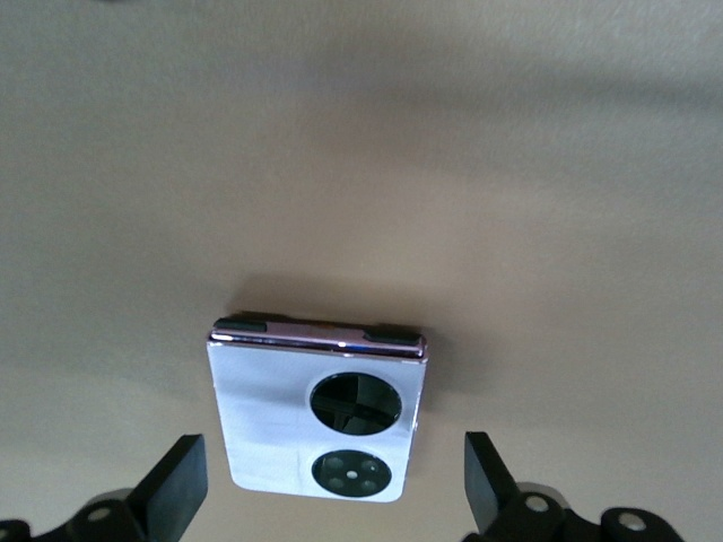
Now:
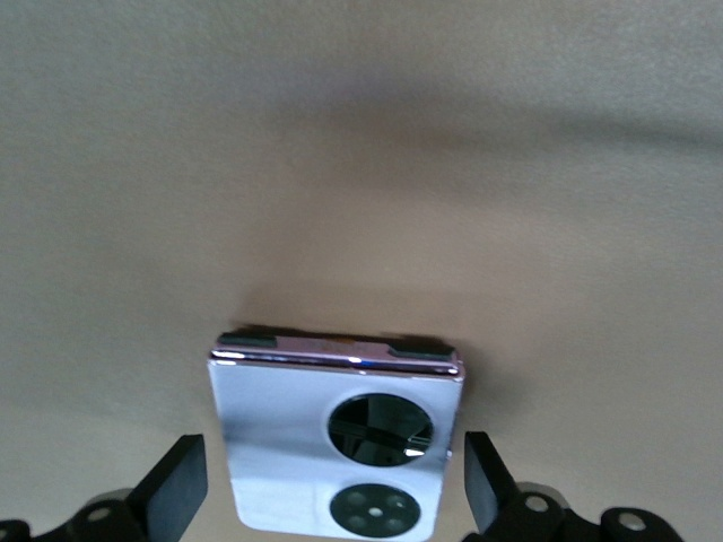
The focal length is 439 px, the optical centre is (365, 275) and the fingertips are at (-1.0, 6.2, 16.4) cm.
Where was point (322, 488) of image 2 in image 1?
[305, 453]
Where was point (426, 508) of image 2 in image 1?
[396, 472]
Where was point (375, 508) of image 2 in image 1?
[352, 471]
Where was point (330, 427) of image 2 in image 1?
[312, 400]
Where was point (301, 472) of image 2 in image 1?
[287, 440]
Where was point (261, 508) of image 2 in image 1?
[252, 471]
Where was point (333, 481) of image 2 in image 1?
[315, 448]
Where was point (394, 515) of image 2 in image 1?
[368, 477]
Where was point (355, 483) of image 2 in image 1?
[334, 450]
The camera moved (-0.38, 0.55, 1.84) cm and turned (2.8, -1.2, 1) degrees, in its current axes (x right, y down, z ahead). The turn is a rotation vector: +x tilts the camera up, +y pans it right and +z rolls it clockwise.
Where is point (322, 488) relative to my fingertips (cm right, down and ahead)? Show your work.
Same point in image 1: (305, 453)
Lens distortion: small
Corrected for the turn = (305, 453) rotated by (-2.8, 1.2, -1) degrees = (317, 479)
Parallax in y = 479 − 488 = -9 px, too small to triangulate
Depth ≈ 15.0 cm
Right of the camera = (x − centre x) × depth / focal length = (322 − 365) × 15.0 / 439 = -1.5 cm
Down from the camera = (y − centre y) × depth / focal length = (488 − 275) × 15.0 / 439 = 7.3 cm
Offset = (right, down, depth) − fingertips = (-1.5, 7.3, 15.0) − (-1.0, 6.2, 16.4) = (-0.5, 1.1, -1.4) cm
If I closed now, would that point be between the fingertips? yes
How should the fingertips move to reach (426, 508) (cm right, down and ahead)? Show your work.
Same point in image 1: (396, 472)
Lens distortion: small
Corrected for the turn = (396, 472) rotated by (-2.8, 1.2, -1) degrees = (410, 498)
Parallax in x = 410 − 426 = -16 px
Pixels from centre = 410 − 365 = 45 px
Depth = (focal length × move right − pixels from centre × move ahead) / parallax = (439 × (-0.38) − 45 × 1.84) / (-16) = (-166.82 − 82.8) / (-16) = -249.62 / (-16) = 15.6 cm
Right of the camera = (x − centre x) × depth / focal length = (426 − 365) × 15.6 / 439 = 2.2 cm
Down from the camera = (y − centre y) × depth / focal length = (508 − 275) × 15.6 / 439 = 8.3 cm
Offset = (right, down, depth) − fingertips = (2.2, 8.3, 15.6) − (-1.0, 6.2, 16.4) = (3.2, 2.1, -0.8) cm
If I closed now, would that point be between the fingertips? no
